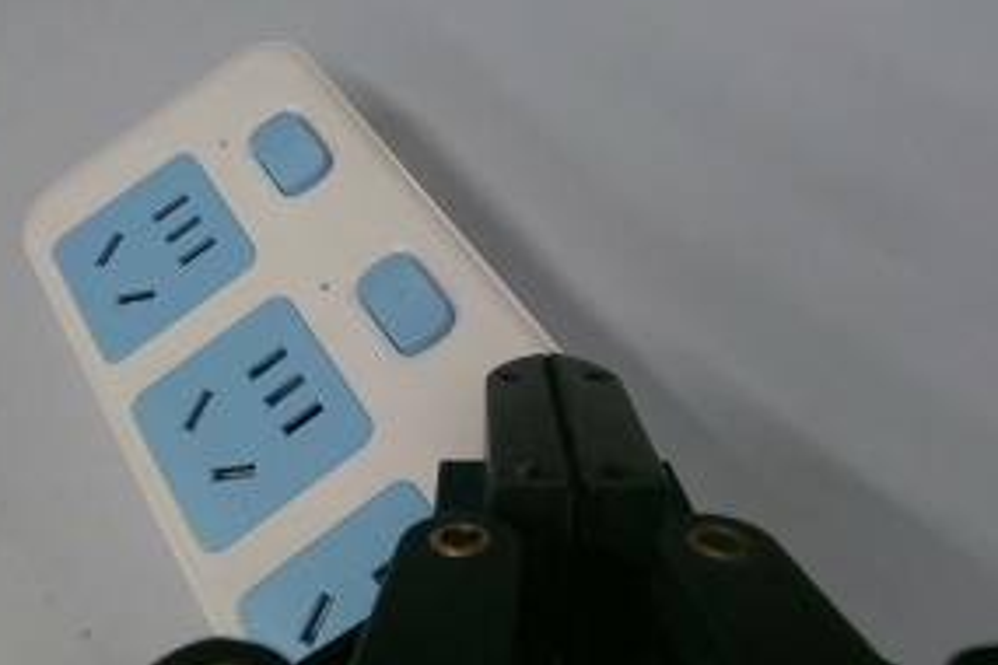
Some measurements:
Query: To look directly at the power strip, should a person facing the camera head-on turn left or right?
A. left
B. right
Result: B
Query: Suppose the picture is drawn on a screen starting at its bottom row. Which shows up first, the power strip or the small blue button seen at [292, 155]?
A. the small blue button
B. the power strip
Result: B
Query: Rejecting the object shown lower in the frame, which of the small blue button seen at [292, 155] or the power strip would be chosen?
A. the power strip
B. the small blue button
Result: B
